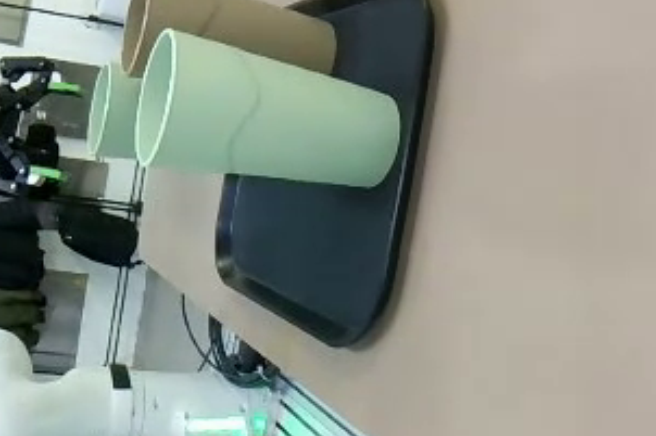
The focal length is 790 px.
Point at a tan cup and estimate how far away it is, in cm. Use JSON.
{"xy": [170, 1], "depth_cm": 54.8}
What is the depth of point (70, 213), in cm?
425.9
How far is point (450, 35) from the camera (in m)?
0.457
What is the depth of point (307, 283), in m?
0.614
